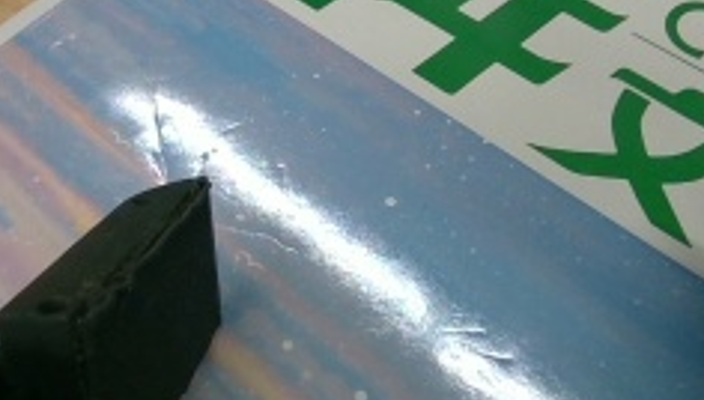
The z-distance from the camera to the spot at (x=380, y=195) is 4.4 in.
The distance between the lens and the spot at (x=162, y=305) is 3.0 in.
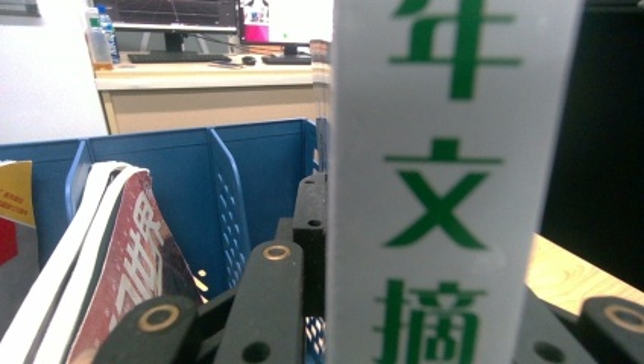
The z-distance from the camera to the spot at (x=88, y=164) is 8.3 in.
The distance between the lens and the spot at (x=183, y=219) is 10.7 in.
